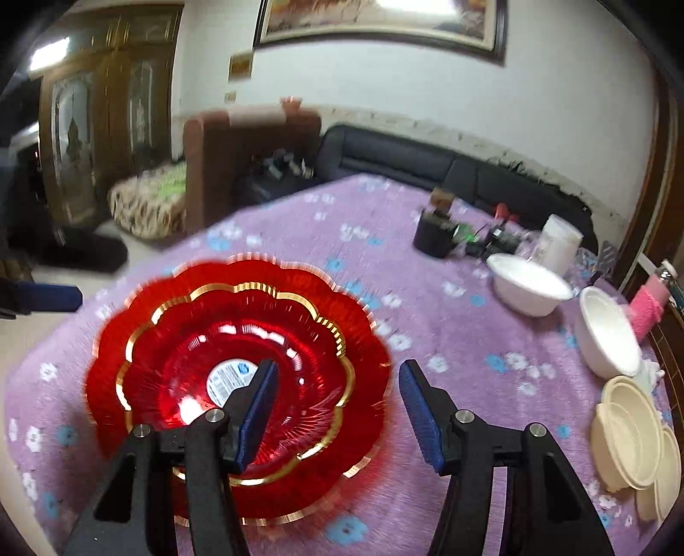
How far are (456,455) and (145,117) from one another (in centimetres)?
335.1

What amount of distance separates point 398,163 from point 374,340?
4.609ft

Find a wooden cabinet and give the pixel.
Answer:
(107, 128)

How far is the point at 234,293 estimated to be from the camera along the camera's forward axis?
20.8 centimetres

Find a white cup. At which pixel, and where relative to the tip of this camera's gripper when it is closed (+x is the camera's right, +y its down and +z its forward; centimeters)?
(560, 243), offset (39.2, -12.7, 20.5)

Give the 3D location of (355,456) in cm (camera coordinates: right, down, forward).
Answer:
(0.8, 7.7, 10.8)

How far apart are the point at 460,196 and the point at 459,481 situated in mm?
1432

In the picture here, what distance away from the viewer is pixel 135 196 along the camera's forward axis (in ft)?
4.677

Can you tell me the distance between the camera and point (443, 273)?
0.327 m

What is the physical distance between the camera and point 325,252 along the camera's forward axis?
326mm

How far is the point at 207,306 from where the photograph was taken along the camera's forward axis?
0.655ft

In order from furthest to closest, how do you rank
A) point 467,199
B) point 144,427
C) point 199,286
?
point 467,199 → point 199,286 → point 144,427

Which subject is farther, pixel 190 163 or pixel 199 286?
pixel 190 163

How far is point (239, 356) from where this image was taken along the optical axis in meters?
0.186

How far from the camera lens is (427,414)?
0.260ft

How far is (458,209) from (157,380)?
626mm

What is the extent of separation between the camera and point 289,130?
4.430 feet

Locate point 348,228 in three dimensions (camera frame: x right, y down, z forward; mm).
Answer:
(15, -100, 387)

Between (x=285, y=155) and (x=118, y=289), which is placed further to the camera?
(x=285, y=155)

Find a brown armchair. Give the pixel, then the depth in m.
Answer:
(240, 162), 1.171 m
